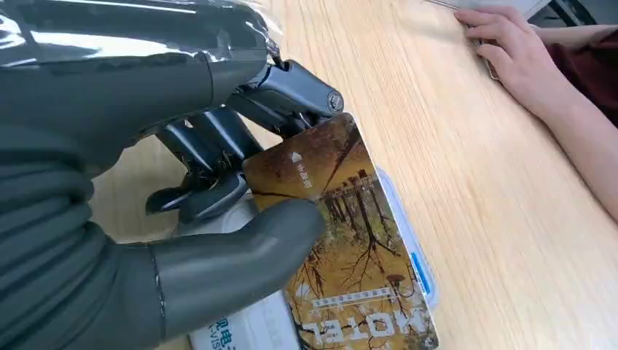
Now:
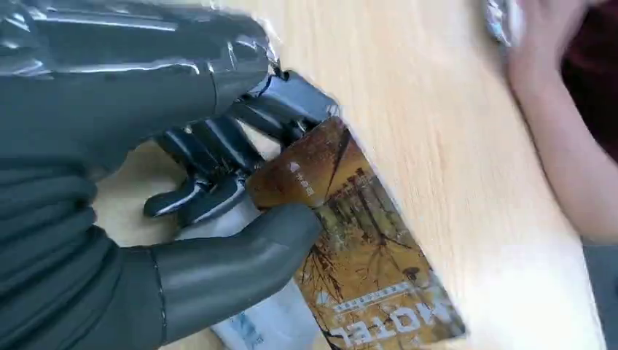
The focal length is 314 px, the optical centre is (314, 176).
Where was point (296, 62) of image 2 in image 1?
hidden
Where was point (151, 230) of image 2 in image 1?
hidden
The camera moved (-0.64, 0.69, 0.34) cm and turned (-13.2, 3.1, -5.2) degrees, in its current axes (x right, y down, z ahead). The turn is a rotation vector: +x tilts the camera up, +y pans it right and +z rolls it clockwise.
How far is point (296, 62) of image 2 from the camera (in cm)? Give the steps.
Same point in image 1: hidden, so can't triangulate
Depth by eye ≈ 21.4 cm
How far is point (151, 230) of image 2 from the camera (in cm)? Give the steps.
Same point in image 1: hidden, so can't triangulate
Depth by eye ≈ 15.1 cm
